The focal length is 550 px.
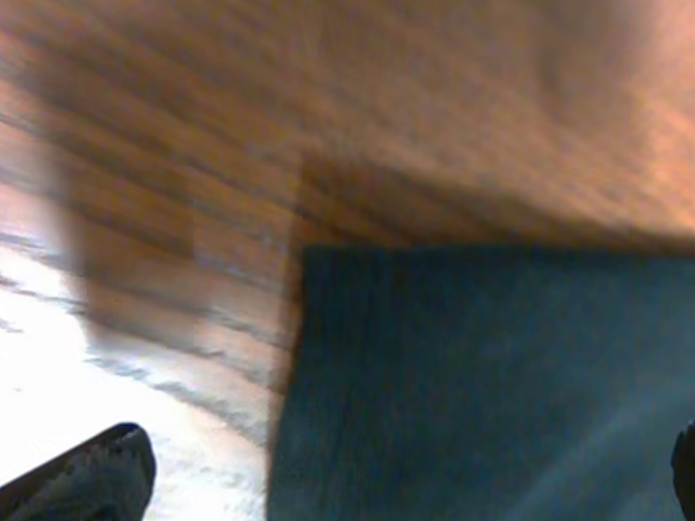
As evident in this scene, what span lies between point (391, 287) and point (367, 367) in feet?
0.076

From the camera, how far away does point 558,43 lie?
0.140 m

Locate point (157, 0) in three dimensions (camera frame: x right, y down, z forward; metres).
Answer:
(-0.039, -0.054, 0.119)

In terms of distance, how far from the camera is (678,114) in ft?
0.508

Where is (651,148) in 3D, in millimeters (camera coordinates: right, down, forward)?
(92, -34, 156)

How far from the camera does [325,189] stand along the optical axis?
13.7 centimetres

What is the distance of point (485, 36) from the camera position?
0.445ft

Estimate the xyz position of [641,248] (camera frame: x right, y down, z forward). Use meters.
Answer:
(0.093, -0.004, 0.164)

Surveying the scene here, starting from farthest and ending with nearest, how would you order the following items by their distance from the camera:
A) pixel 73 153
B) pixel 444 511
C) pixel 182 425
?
pixel 444 511 > pixel 182 425 > pixel 73 153

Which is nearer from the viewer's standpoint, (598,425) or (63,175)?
(63,175)

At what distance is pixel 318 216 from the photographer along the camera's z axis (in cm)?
13.8

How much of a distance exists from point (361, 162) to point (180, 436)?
0.082 meters

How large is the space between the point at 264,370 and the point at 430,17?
9.7cm

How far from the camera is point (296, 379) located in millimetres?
148

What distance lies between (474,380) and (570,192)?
62 mm

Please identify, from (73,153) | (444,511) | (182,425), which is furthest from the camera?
(444,511)

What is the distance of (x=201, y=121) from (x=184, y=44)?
0.63 inches

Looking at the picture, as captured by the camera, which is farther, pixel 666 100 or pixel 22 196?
pixel 666 100

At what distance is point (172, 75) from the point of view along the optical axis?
0.123 meters

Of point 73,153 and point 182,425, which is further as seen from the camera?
point 182,425

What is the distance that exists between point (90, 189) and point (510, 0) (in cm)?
10.9

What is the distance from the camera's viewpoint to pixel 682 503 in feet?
0.288

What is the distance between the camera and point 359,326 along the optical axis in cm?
14.8
